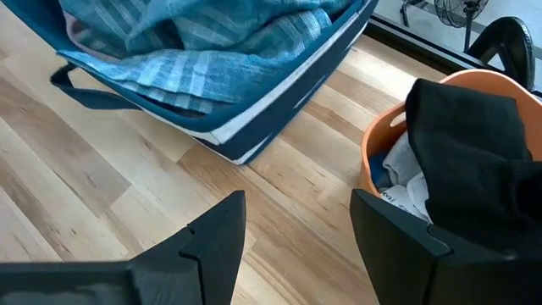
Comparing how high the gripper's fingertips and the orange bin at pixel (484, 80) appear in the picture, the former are lower.
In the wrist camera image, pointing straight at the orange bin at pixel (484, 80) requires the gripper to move up.
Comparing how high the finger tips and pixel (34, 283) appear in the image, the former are higher.
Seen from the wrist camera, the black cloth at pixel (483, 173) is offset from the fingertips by 125 mm right.
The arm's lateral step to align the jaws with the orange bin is 163 mm right.
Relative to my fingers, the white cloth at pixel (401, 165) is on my right.
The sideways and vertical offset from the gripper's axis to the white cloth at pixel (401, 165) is 93 mm right and 34 mm down.
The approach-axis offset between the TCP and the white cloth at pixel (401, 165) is 113 mm.
